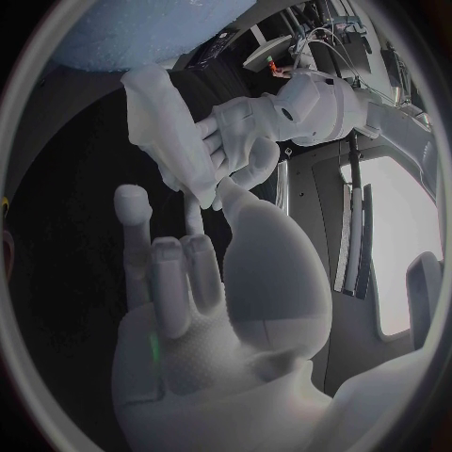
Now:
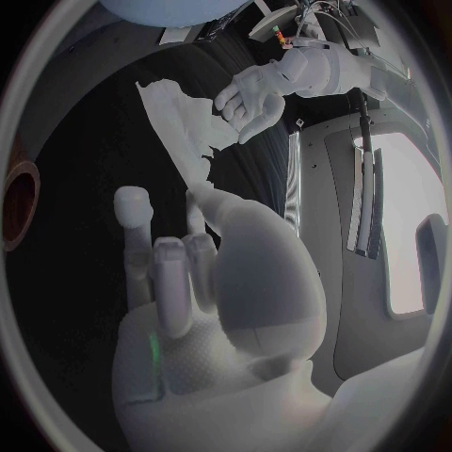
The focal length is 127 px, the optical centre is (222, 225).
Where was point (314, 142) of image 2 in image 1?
[302, 170]
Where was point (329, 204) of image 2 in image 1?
[316, 233]
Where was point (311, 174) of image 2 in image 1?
[298, 203]
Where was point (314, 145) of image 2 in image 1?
[301, 173]
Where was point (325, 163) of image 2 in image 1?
[312, 191]
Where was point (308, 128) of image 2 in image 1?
[296, 157]
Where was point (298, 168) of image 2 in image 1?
[285, 196]
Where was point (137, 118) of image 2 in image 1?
[122, 145]
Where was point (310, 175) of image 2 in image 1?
[297, 204]
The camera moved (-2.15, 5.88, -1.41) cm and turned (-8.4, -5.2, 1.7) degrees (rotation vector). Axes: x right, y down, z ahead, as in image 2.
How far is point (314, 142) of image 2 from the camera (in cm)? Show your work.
In image 1: (302, 170)
Lens distortion: too large to triangulate
Estimated depth ≈ 175.8 cm
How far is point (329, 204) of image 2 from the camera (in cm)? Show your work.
In image 1: (316, 233)
Lens distortion: too large to triangulate
Estimated depth ≈ 122.5 cm
